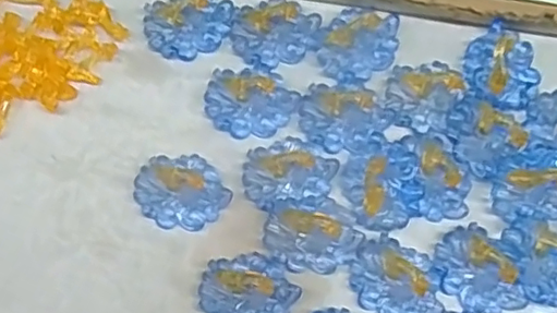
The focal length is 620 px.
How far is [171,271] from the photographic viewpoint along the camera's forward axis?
0.243 meters

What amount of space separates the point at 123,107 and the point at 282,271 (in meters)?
0.096

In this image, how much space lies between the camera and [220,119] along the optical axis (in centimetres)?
26.2

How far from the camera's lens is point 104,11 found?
0.269 m

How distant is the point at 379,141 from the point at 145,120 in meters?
0.097

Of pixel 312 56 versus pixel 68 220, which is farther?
pixel 312 56

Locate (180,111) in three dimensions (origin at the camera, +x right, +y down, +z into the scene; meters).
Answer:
(-0.042, -0.019, 0.264)

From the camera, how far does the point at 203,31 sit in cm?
27.3

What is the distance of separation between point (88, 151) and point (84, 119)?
14 mm

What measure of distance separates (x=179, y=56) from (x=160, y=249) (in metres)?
0.084

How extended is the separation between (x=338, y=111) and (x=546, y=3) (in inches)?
3.67

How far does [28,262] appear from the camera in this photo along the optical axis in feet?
0.784

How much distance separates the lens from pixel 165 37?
268mm

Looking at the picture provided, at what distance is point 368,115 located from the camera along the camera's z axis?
0.878 ft

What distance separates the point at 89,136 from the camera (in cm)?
25.7

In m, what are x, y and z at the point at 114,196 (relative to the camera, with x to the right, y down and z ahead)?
(-0.067, 0.016, 0.249)

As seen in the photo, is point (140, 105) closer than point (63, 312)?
No

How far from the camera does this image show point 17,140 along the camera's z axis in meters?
0.253

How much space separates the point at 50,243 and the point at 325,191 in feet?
0.374

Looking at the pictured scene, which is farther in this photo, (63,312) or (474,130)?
(474,130)

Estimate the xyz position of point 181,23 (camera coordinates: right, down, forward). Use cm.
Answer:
(-4.2, -5.7, 27.1)
